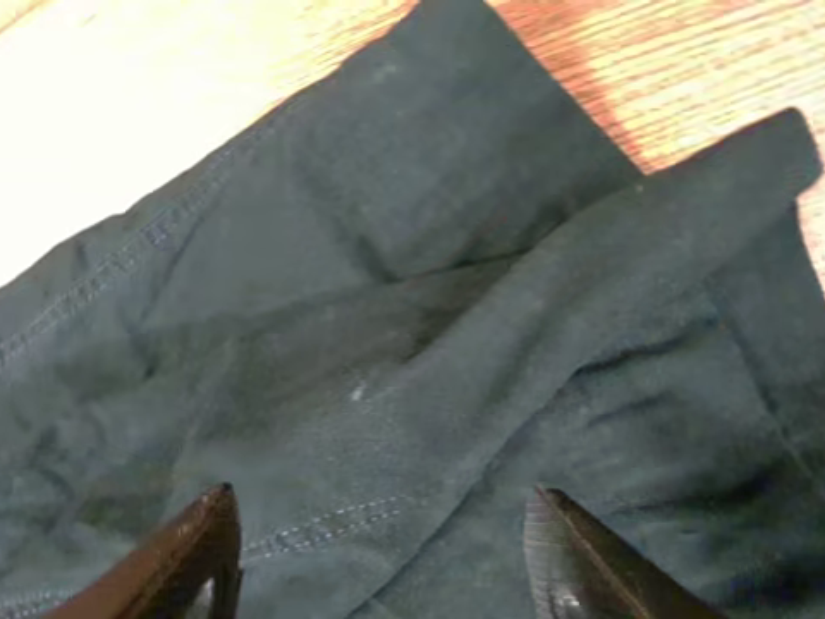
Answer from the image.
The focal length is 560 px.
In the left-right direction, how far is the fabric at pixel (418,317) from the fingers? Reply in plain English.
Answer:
Should be 0.007m to the right.
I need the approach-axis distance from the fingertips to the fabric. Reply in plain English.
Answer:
Estimated 0.100m.
